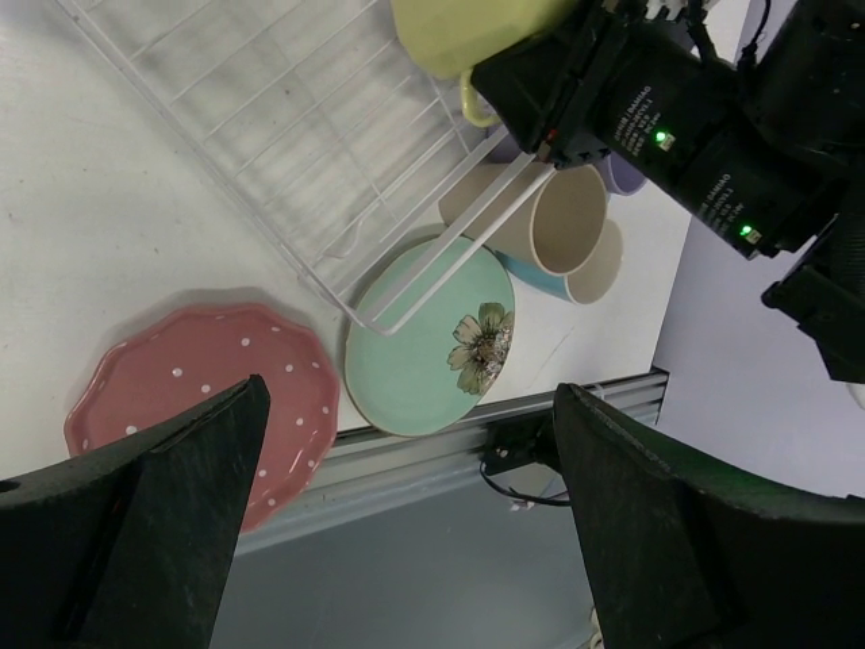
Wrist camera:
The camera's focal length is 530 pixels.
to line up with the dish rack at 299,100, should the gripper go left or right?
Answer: left
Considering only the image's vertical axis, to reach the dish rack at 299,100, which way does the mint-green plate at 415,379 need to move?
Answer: up
